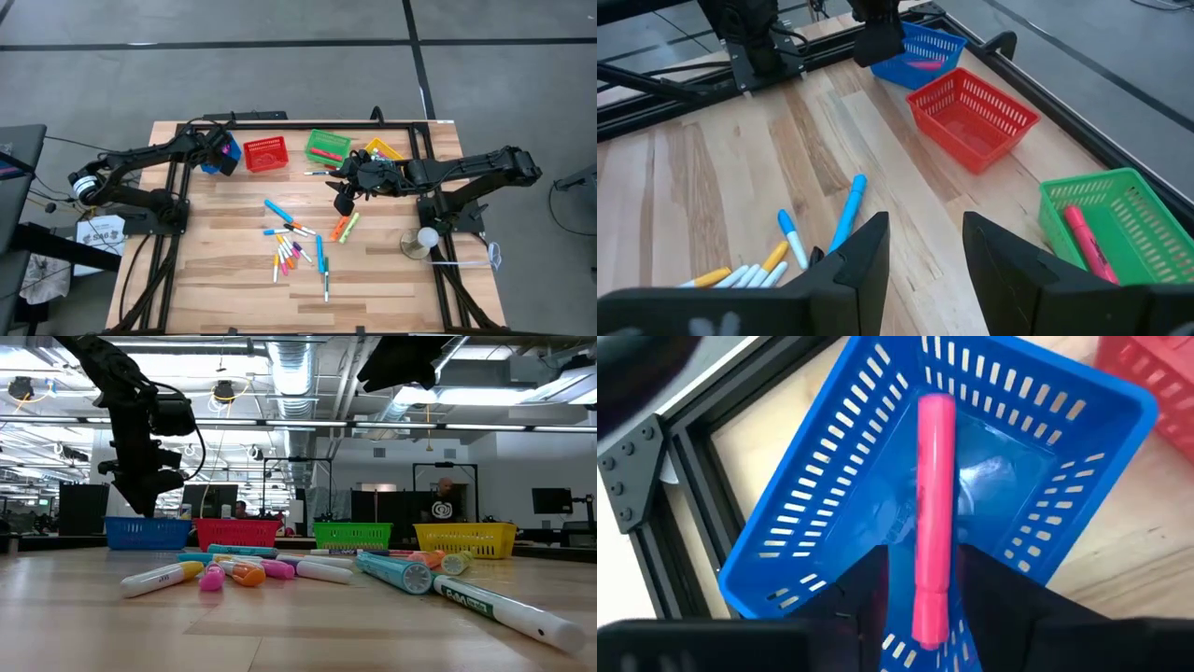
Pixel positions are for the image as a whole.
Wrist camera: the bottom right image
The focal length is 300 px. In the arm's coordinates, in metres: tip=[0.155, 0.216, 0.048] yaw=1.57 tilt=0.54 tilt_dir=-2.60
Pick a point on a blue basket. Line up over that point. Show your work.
Blue basket: pixel (830, 523)
Going straight down, the gripper lands at: (940, 555)
Offset right in the image ≈ -0.066 m
Offset up in the image ≈ 0.017 m
Image right, in the arm's axes = (cos(yaw), sin(yaw)) = (cos(1.57), sin(1.57)) = (0.001, 1.000)
Image up, in the arm's axes = (-sin(yaw), cos(yaw)) = (-1.000, 0.001)
Move = offset right * image right + offset up * image up = -0.066 * (0.001, 1.000) + 0.017 * (-1.000, 0.001) = (-0.017, -0.066) m
New position = tip + move = (0.155, 0.216) + (-0.017, -0.066) = (0.138, 0.150) m
Length of the move = sqrt((-0.017)^2 + (-0.066)^2) = 0.068 m
Lined up before the move (within 0.02 m)? 0.068 >= 0.02, so no
